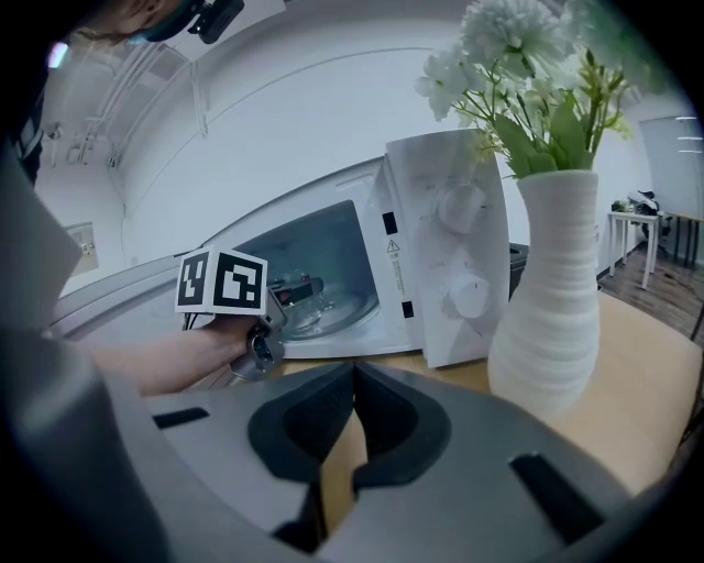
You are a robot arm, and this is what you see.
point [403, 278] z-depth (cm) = 19
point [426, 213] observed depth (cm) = 13
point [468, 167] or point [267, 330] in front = point [468, 167]
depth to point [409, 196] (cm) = 13
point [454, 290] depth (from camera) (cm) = 14
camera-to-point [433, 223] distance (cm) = 13
